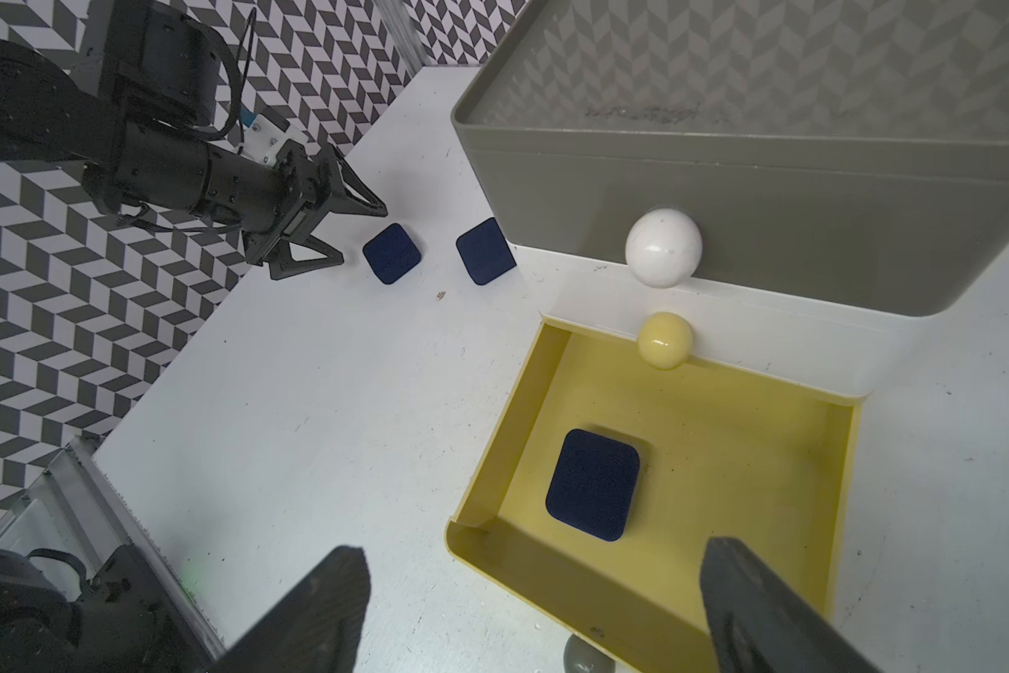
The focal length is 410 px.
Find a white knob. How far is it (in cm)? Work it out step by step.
Location: (664, 243)
Endpoints: (643, 215), (683, 279)
Apparent size = √((683 - 643)² + (279 - 215)²) = 75 px
Real size ≈ 2.7 cm
Distance from the camera = focal length × real size / apparent size = 410 × 2.7 / 75 = 14.8 cm
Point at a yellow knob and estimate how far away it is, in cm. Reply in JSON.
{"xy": [664, 335], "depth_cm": 20.9}
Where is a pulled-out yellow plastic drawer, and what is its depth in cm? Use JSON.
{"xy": [742, 440], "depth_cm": 27.6}
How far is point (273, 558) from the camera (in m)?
0.34
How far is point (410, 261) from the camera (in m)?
0.46
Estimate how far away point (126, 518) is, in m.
0.41
